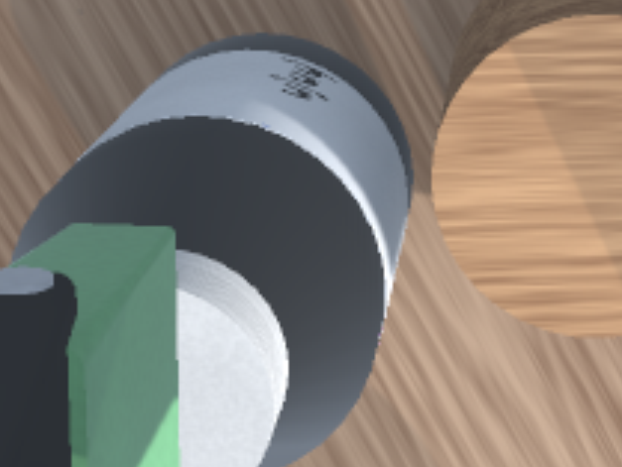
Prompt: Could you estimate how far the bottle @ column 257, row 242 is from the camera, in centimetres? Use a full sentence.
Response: In this image, the depth of the bottle @ column 257, row 242 is roughly 22.2 cm.

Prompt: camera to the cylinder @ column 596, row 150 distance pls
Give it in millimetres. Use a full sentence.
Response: The estimated depth of the cylinder @ column 596, row 150 from the camera is 236 mm.

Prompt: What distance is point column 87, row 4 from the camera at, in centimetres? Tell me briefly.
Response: Point column 87, row 4 sits 30.1 cm from the camera.

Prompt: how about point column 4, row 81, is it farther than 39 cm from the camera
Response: no

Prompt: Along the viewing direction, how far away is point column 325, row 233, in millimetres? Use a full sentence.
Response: Along the camera's viewing axis, point column 325, row 233 is 230 mm out.

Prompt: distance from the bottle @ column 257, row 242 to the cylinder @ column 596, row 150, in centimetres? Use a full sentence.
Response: The cylinder @ column 596, row 150 lies at a distance from the bottle @ column 257, row 242 of about 4.9 cm.

